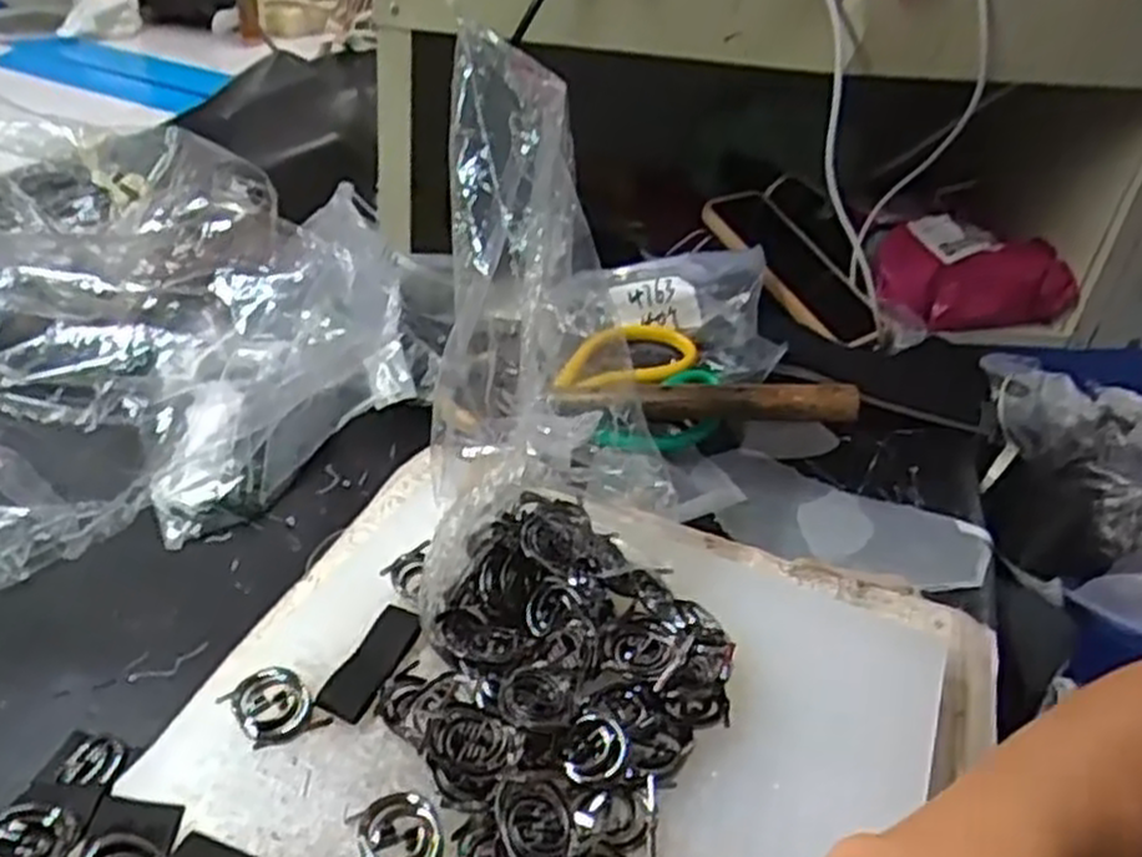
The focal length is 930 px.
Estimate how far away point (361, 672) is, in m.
0.364
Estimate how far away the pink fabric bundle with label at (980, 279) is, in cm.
76.0
